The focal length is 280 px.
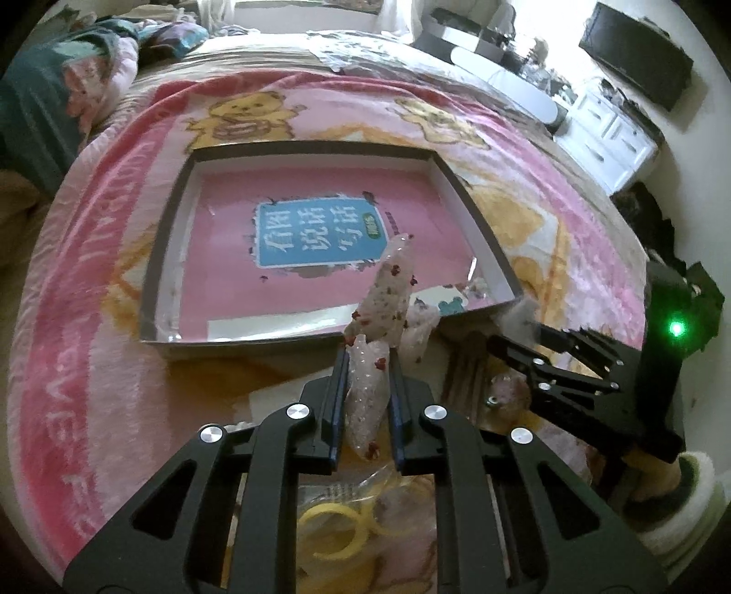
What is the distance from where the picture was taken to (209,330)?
18.7cm

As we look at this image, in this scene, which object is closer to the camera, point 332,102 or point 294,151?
point 294,151

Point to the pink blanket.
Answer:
(92,320)

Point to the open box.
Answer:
(238,338)

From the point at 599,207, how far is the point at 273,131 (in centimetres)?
77.8

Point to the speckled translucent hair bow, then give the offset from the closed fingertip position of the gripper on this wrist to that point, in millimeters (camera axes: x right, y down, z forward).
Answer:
[373,361], offset (3, -7, -23)

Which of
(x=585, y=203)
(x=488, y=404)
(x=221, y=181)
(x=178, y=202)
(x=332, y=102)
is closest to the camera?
(x=488, y=404)

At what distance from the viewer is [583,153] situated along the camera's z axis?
1.072 meters

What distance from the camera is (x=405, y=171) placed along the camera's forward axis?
34.2cm

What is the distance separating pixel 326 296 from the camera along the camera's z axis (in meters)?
0.223

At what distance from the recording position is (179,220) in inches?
8.45

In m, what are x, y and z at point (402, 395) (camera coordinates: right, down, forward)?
(0.012, 0.033, 0.084)

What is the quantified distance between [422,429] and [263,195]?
273 mm

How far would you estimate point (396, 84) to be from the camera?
1.778 ft

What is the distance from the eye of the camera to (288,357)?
0.625ft

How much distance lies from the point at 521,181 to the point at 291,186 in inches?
15.93

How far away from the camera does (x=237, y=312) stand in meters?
0.200

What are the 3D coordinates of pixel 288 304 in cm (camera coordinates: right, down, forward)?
(-5.9, 1.0, 21.3)

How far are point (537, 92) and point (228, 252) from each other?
194.2cm

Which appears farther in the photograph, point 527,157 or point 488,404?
point 527,157
